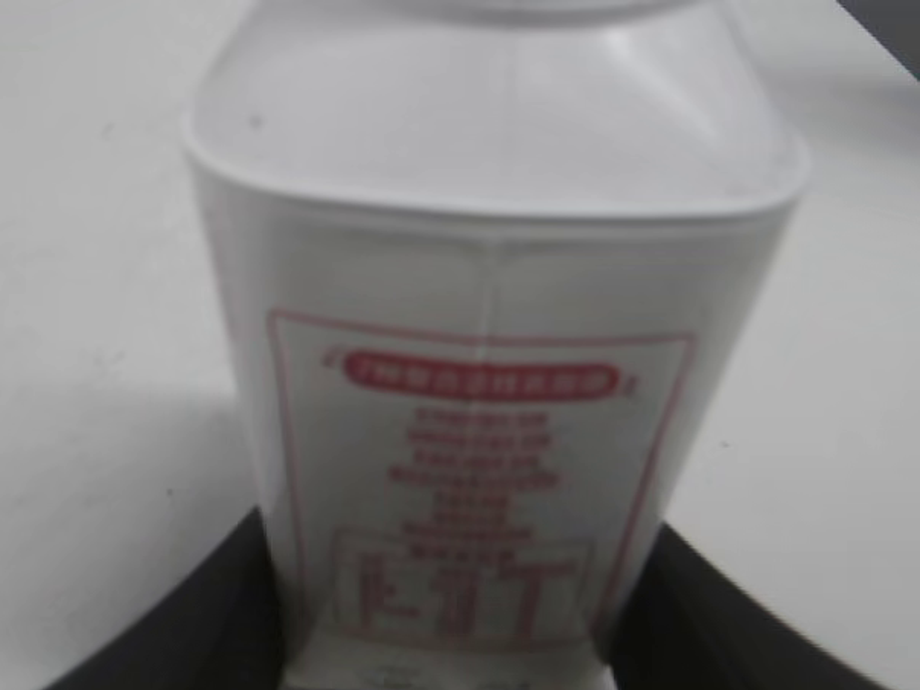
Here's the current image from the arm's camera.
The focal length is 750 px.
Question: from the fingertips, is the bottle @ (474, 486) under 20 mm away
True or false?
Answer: false

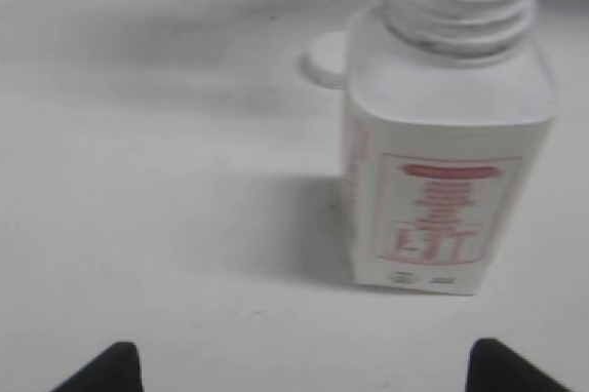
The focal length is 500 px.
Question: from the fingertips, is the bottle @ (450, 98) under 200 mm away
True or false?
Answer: true

